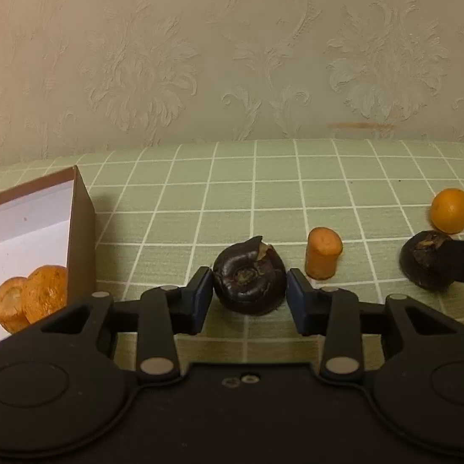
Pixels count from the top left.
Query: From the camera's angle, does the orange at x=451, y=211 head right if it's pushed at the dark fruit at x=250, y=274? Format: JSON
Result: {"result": "no"}
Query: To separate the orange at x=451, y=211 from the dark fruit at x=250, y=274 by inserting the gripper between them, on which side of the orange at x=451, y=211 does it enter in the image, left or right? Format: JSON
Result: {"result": "left"}
